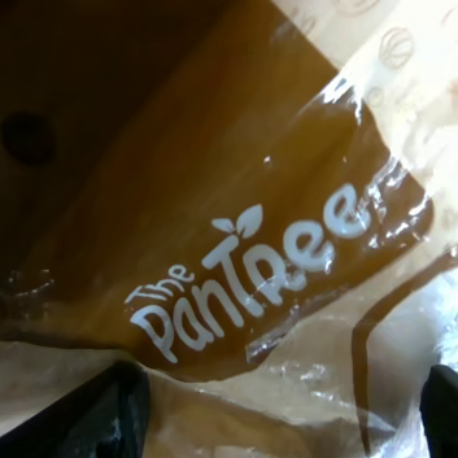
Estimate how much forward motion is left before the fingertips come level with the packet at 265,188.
0.3 in

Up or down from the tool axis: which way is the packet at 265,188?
up

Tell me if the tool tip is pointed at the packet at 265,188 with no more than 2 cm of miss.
nope

